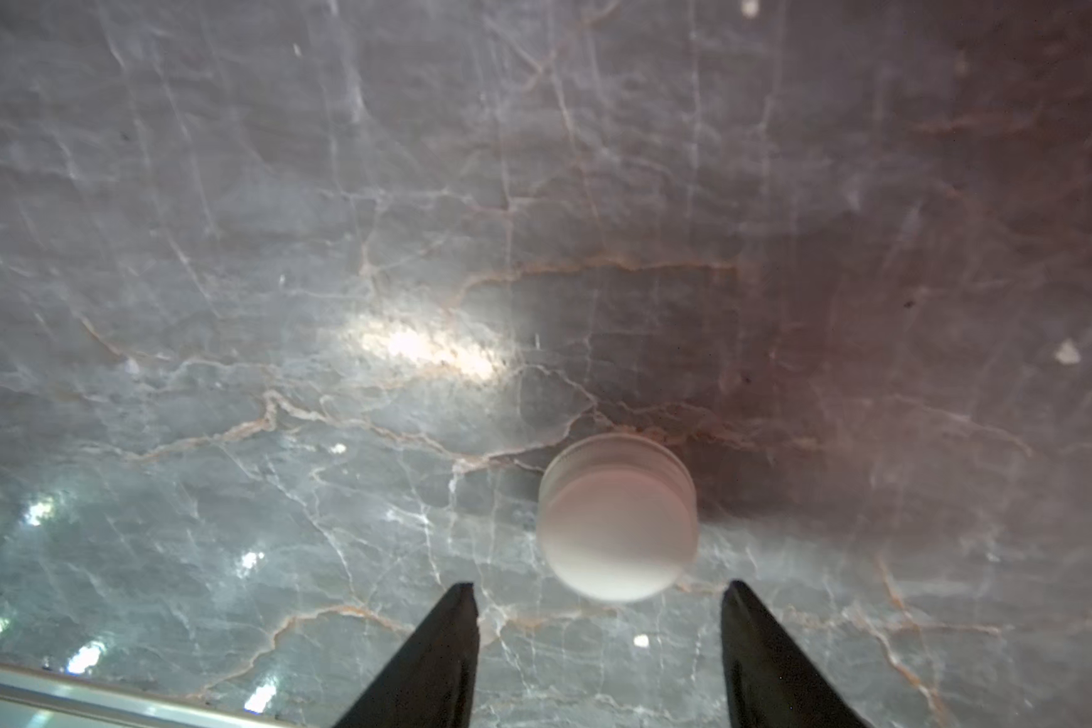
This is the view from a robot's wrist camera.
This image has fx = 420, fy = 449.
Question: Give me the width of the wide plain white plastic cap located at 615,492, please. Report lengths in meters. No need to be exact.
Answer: 0.04 meters

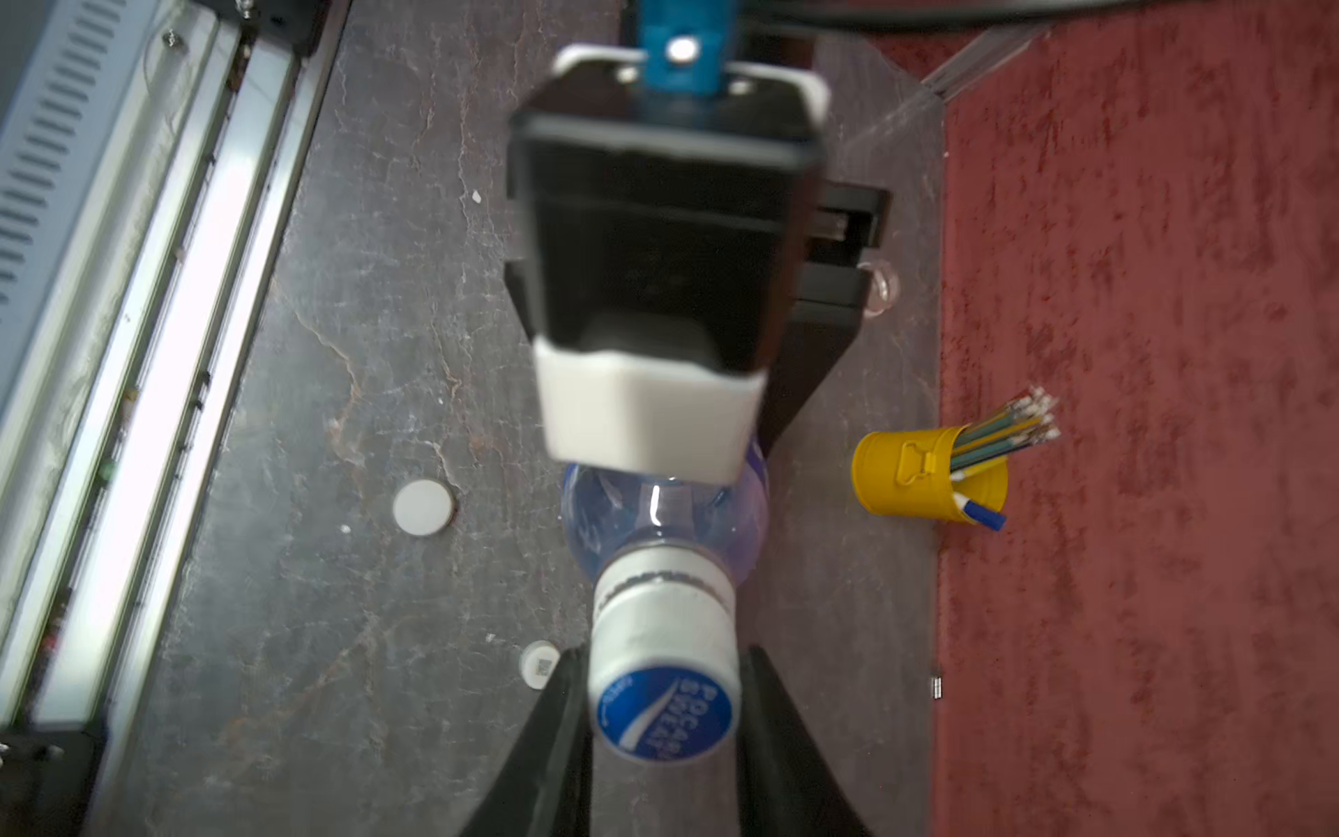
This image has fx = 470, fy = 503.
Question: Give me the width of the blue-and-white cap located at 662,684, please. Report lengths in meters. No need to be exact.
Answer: 0.03 meters

